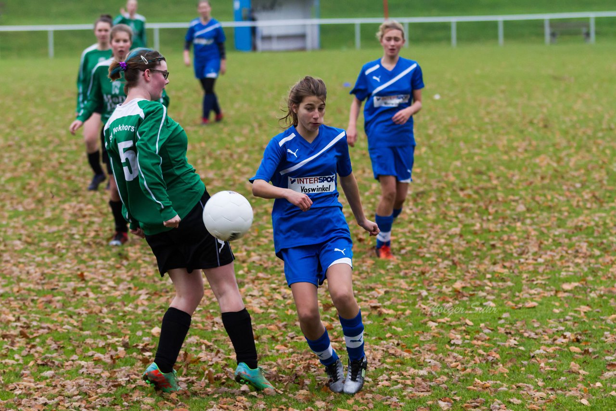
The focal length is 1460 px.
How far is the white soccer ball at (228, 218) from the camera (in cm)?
850.0
